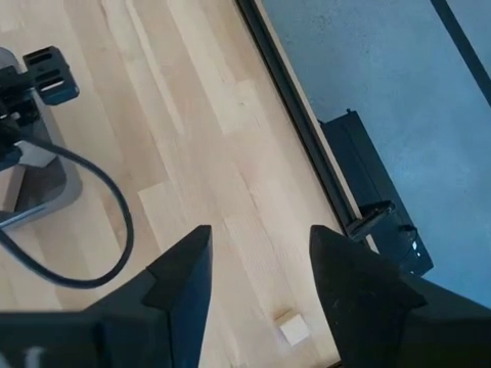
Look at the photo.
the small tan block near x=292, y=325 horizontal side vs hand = right
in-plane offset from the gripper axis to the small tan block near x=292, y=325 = right: 76 millimeters; down: 268 millimeters
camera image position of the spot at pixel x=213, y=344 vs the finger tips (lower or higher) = lower
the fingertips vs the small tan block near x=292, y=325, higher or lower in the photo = higher
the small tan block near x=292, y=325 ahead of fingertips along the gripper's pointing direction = 241 millimeters
